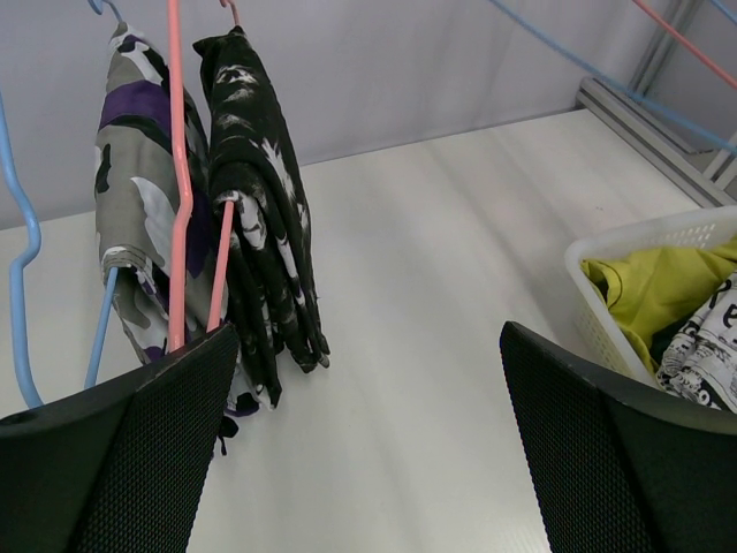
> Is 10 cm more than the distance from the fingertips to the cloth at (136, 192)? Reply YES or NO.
NO
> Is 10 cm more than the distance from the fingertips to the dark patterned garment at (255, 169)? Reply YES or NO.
NO
